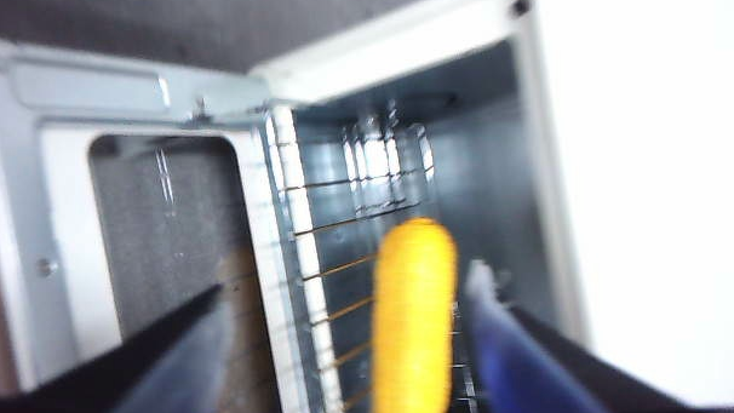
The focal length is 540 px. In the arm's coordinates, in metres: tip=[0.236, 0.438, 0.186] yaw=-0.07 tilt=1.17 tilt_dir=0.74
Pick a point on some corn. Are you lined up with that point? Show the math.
Corn: at (413, 342)
Spot straight below the gripper: (24, 329)
Offset right in the picture ≈ 0.161 m
Offset up in the picture ≈ 0.005 m (measured parallel to the ground, though from here the point appears below the landing spot)
Picture right, in the arm's axes = (cos(yaw), sin(yaw)) = (cos(-0.07), sin(-0.07)) = (0.998, -0.070)
Picture up, in the arm's axes = (-sin(yaw), cos(yaw)) = (0.070, 0.998)
Move = offset right · picture right + offset up · picture up = 0.161 · (0.998, -0.070) + 0.005 · (0.070, 0.998) = (0.161, -0.006) m
Goal = tip + move = (0.236, 0.438) + (0.161, -0.006) = (0.397, 0.432) m
Distance to move = √(0.161² + (-0.006)²) = 0.161 m
Lined up (within 0.02 m)? 0.161 ≥ 0.02, so no
